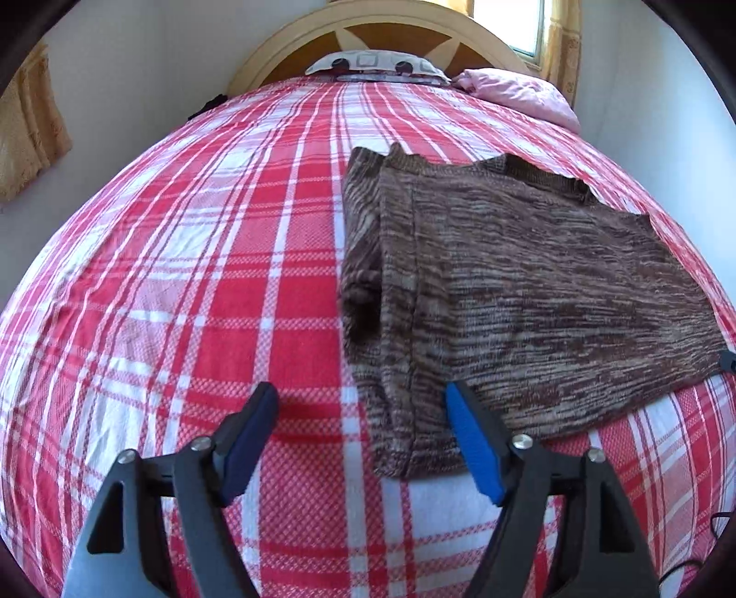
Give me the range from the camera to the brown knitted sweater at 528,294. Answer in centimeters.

13

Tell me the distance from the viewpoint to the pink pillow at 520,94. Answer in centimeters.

78

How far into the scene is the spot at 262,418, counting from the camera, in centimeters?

9

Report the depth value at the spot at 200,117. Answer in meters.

0.59

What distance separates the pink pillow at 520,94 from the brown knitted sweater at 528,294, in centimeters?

126

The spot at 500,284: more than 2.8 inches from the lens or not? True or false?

true

